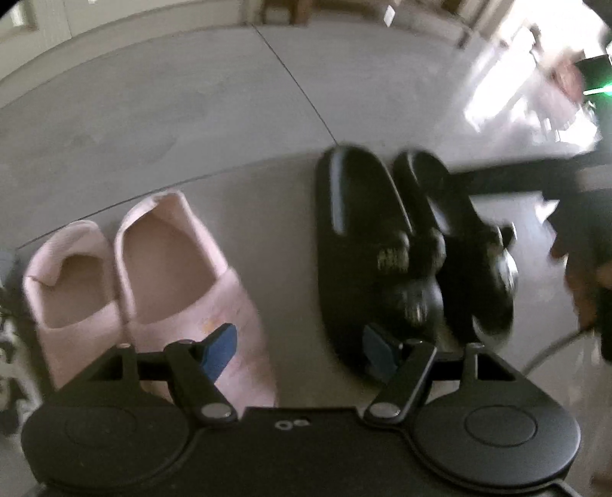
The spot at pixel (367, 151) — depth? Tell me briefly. Approximately 322 mm.
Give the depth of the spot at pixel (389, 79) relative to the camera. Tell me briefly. Close to 471 mm.
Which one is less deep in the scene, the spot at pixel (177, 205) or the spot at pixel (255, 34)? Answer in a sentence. The spot at pixel (177, 205) is the nearer one.
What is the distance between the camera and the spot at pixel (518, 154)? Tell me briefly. 489 mm or so.
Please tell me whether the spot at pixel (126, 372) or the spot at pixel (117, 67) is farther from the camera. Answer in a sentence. The spot at pixel (117, 67), it's more distant.
